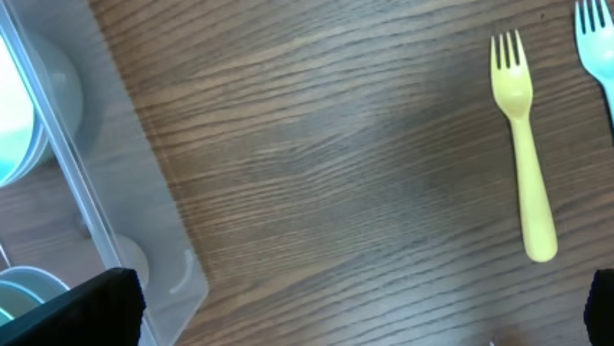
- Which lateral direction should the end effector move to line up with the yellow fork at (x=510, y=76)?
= right
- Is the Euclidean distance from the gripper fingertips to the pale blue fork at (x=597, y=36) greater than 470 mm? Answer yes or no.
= no
